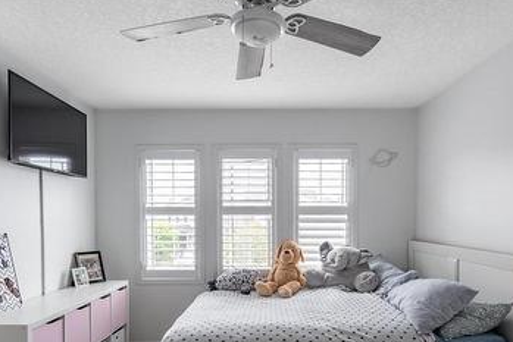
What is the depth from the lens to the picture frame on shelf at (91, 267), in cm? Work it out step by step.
Edges: (92, 250), (92, 283)
Real size across the view ≈ 29.8 cm
Size in the image = 283 − 250 = 33 px
Focal length ≈ 420 px
Distance = focal length × real size / size in the image = 420 × 29.8 / 33 = 379.3 cm
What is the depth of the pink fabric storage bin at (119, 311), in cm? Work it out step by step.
Edges: (120, 288), (120, 328)
Real size across the view ≈ 35.3 cm
Size in the image = 328 − 288 = 40 px
Distance = focal length × real size / size in the image = 420 × 35.3 / 40 = 370.6 cm
